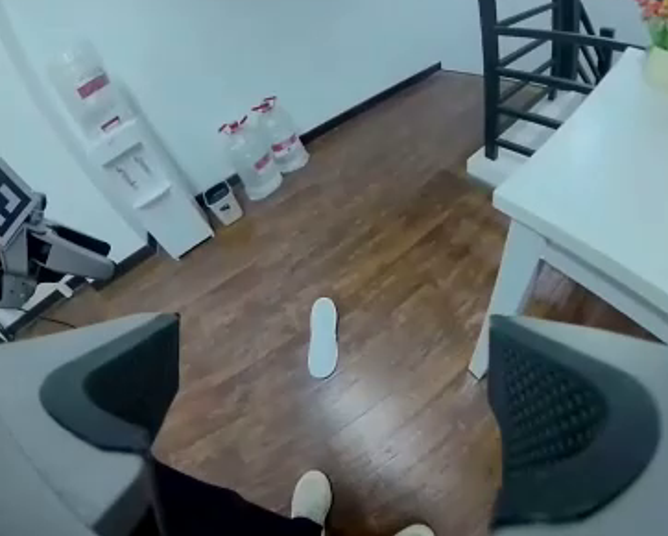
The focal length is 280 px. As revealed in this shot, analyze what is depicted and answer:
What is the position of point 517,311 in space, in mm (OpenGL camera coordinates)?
(332, -94, -471)

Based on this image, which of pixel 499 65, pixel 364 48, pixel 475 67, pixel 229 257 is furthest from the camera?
pixel 475 67

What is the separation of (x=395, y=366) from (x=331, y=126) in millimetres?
2009

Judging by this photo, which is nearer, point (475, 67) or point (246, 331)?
point (246, 331)

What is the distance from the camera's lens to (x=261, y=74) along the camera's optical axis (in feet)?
5.407

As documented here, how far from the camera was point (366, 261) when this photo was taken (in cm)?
132.7

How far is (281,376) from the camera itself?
1.126 metres

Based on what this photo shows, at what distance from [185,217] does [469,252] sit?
1.606m

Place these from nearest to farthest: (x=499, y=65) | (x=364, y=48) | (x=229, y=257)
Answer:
(x=499, y=65) < (x=229, y=257) < (x=364, y=48)

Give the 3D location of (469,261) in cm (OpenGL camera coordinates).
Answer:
(58.4, 0.8, -115.3)

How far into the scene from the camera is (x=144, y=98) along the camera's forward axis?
1.366 m

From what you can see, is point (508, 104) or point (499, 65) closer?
point (499, 65)

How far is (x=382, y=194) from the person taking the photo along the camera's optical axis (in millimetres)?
1562

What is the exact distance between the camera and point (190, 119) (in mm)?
1608

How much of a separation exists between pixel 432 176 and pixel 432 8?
2.038m

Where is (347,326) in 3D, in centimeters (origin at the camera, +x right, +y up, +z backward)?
(5.6, -23.9, -117.2)

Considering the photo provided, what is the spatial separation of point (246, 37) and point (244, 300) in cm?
170.6

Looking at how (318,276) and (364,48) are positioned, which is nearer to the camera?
(318,276)

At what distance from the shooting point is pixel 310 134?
7.108 ft

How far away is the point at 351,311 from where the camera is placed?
1.202 metres

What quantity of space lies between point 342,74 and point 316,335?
2042mm

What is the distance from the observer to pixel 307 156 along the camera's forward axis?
79.48 inches

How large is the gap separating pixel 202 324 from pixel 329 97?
195.3 cm
